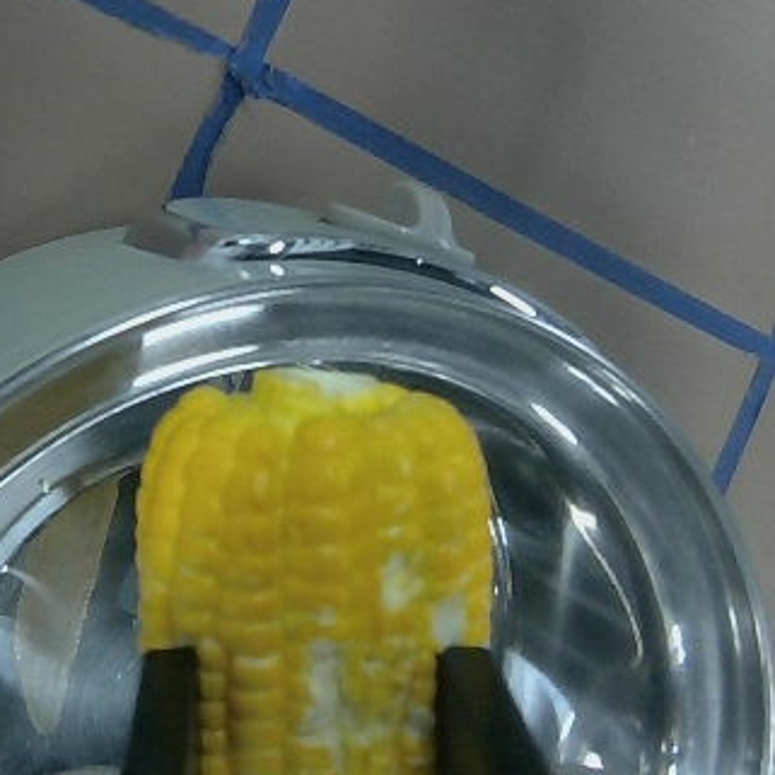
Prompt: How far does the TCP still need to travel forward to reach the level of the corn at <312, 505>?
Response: 1.1 cm

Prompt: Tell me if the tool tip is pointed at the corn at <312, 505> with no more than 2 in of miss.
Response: yep

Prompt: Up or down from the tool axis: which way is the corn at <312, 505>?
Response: up

